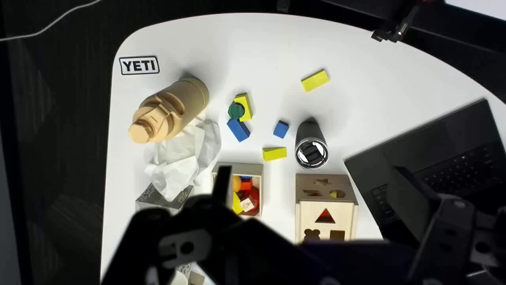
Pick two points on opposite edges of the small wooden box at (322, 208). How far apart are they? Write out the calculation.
True span ≈ 13.8 cm
Edges: (295, 208), (357, 208)
Span in the image = 357 - 295 = 62 px
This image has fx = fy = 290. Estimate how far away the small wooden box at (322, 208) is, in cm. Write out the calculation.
Distance = focal length * true span / span in the image = 290 * 13.8 / 62 = 64.5 cm
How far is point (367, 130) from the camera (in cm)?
71.1
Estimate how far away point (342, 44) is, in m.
0.644
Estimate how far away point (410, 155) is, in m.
0.719
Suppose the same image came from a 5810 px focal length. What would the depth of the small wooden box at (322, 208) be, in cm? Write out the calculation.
Distance = focal length * true span / span in the image = 5810 * 13.8 / 62 = 1293.2 cm
